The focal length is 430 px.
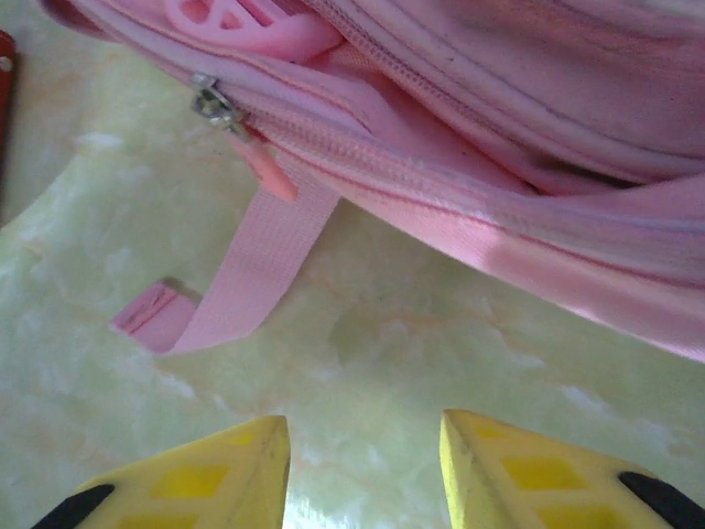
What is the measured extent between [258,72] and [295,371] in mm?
109

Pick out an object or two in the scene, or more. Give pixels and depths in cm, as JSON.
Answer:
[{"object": "loose pink strap", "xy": [237, 281], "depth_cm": 16.2}]

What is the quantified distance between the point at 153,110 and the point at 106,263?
74 mm

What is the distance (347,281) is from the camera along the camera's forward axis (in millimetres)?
166

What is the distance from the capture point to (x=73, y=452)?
0.579ft

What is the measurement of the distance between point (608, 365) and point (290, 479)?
11.9cm

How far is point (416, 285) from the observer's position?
6.29 inches

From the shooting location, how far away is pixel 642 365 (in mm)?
140

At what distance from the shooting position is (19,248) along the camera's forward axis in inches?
7.97

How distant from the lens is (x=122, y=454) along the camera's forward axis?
6.76 inches

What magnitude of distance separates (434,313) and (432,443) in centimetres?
4.5

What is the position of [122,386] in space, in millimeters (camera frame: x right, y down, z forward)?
(-97, 51, 178)

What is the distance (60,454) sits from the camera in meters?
0.178

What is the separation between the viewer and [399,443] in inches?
5.96

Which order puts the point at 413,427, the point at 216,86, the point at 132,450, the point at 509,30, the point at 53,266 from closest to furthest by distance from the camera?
1. the point at 216,86
2. the point at 509,30
3. the point at 413,427
4. the point at 132,450
5. the point at 53,266

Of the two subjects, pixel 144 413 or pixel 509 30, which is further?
pixel 144 413

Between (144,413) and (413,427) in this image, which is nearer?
(413,427)

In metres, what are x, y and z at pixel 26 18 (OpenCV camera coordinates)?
(-0.174, -0.131, 0.226)
